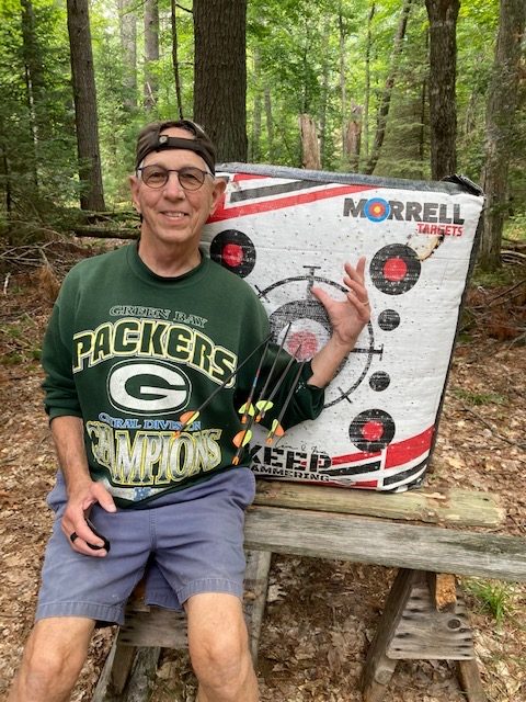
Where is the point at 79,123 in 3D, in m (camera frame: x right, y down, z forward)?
(-2.80, -3.47, 7.99)

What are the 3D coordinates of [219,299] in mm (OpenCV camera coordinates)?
(-141, -167, 1714)

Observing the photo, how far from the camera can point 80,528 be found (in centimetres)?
156

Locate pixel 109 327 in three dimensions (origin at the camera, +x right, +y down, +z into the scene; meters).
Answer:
(-0.49, -0.07, 1.65)

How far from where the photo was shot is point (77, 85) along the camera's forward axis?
793 centimetres

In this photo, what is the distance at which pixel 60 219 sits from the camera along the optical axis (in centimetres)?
602

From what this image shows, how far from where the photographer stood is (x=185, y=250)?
1704 mm

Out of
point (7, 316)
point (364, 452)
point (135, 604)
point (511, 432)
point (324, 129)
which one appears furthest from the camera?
point (324, 129)

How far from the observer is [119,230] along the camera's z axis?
6824 millimetres

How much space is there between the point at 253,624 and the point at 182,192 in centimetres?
162

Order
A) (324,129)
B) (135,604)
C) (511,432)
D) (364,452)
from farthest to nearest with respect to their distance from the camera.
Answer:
(324,129)
(511,432)
(364,452)
(135,604)

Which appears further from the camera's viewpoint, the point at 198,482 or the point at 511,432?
the point at 511,432

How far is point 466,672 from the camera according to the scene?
1.97m

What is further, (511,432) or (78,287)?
(511,432)

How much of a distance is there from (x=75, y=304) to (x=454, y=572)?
1.49 metres

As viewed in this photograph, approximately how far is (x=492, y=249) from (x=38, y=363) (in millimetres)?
5341

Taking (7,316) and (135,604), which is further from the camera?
(7,316)

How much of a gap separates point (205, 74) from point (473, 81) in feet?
11.6

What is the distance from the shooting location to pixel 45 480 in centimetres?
303

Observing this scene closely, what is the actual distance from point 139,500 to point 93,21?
1686 cm

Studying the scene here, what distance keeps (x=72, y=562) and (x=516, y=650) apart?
183 cm

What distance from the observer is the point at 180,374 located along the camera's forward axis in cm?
166

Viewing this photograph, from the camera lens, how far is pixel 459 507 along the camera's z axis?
1933 mm
